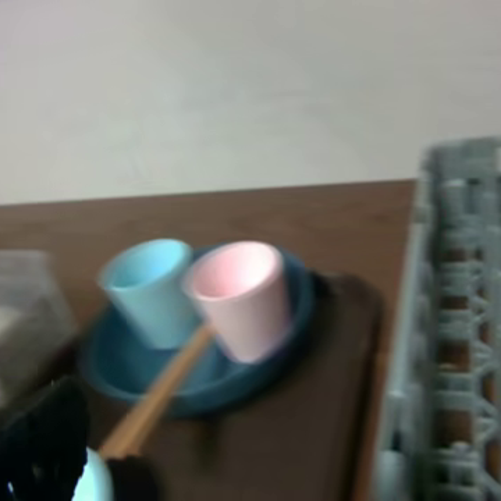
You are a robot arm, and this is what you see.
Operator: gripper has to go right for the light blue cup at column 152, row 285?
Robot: no
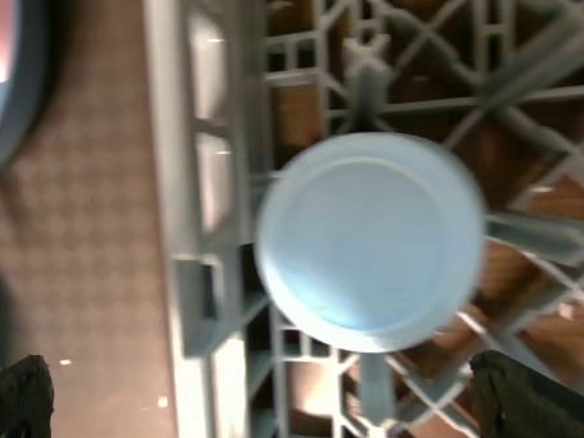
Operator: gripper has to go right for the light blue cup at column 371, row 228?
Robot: yes
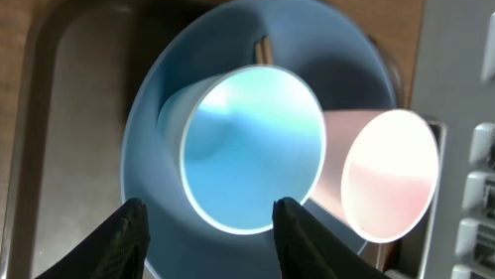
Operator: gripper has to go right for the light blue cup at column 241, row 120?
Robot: yes
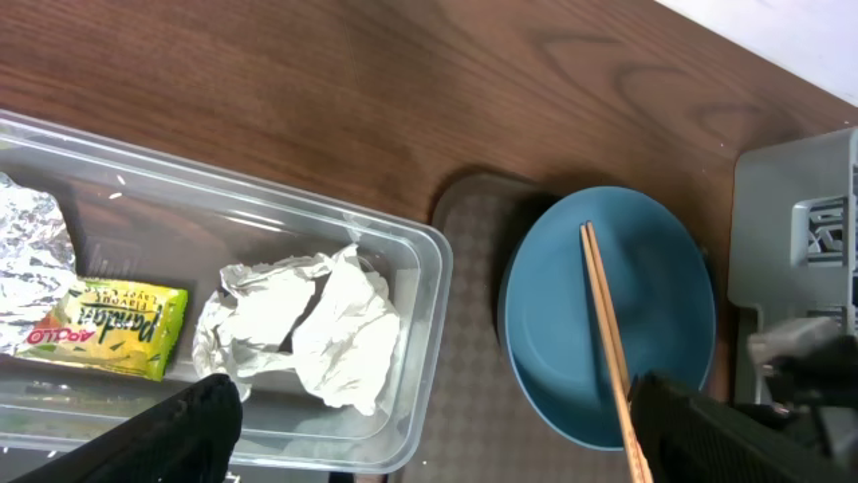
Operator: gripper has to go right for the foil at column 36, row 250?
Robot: no
